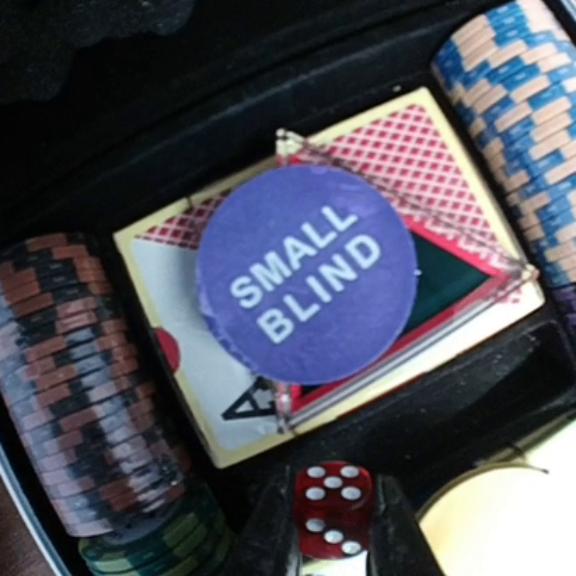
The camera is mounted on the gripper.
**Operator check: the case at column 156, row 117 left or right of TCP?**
left

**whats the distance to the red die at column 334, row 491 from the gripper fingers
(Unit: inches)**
roughly 0.6 inches

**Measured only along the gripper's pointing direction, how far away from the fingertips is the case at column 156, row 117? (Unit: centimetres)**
roughly 4.1 centimetres

